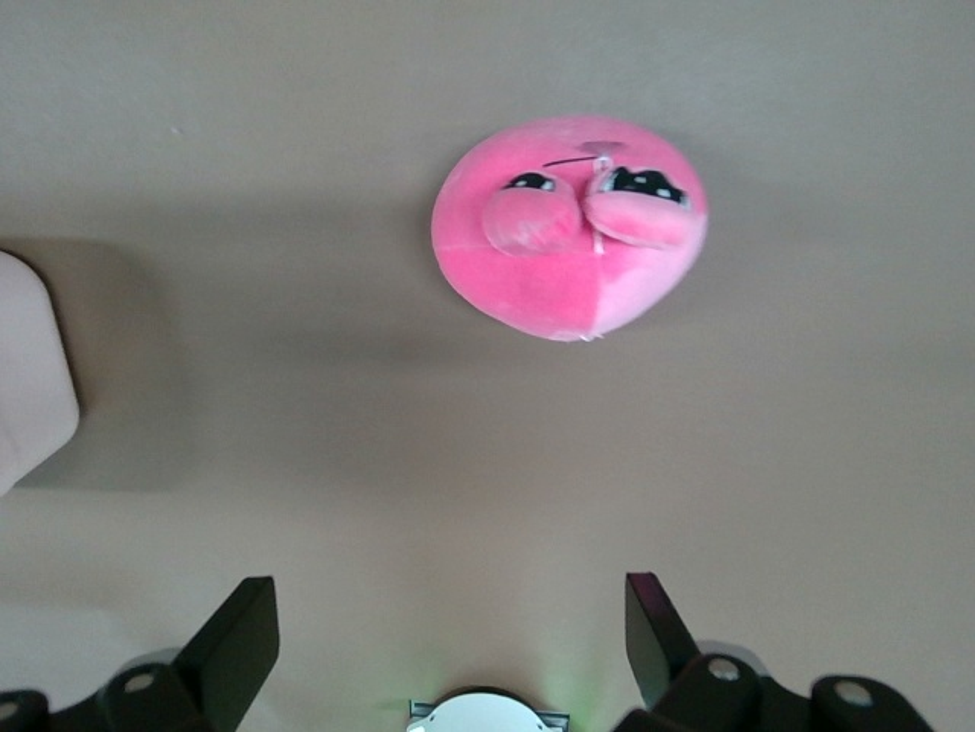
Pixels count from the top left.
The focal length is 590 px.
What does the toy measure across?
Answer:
Approximately 17 cm.
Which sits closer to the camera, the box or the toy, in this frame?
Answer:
Closer: the toy
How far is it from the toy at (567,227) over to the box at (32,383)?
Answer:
Around 48 cm, point to point.
